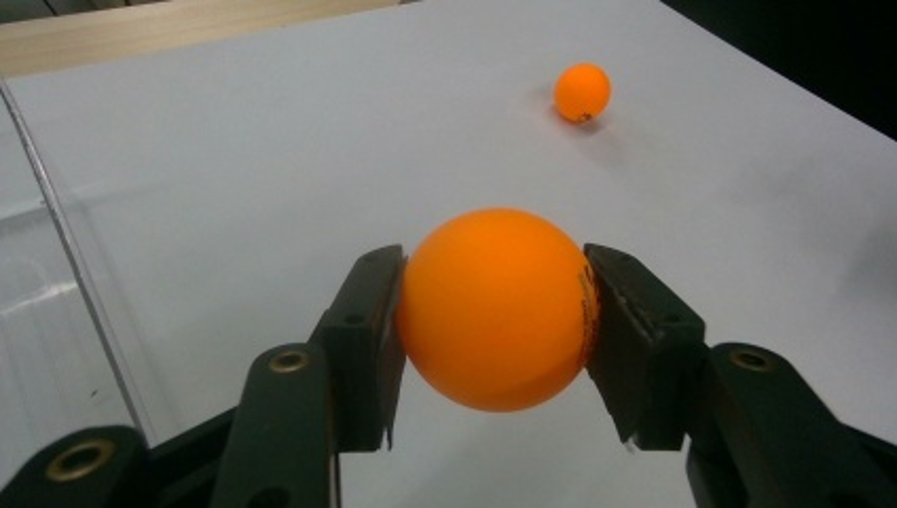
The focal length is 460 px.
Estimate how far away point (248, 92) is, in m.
0.301
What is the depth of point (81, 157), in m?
0.246
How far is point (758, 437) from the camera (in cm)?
5.2
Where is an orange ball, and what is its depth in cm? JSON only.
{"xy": [496, 314], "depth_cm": 6.8}
